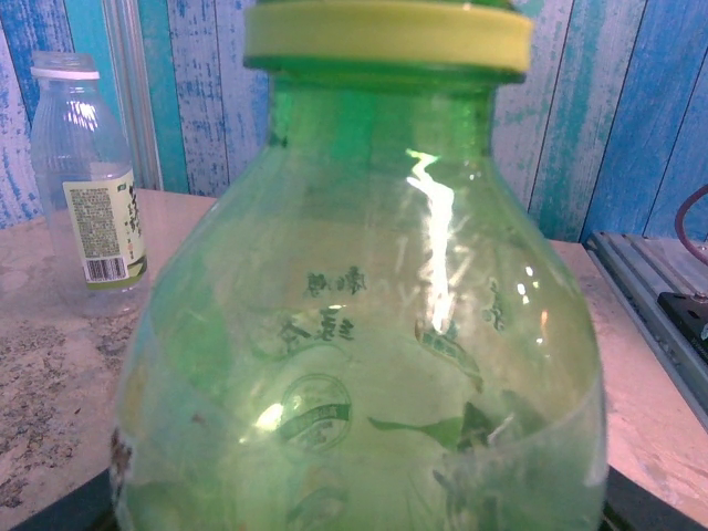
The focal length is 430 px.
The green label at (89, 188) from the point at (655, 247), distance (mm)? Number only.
659
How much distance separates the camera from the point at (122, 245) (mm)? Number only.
337
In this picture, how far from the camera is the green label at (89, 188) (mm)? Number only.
310
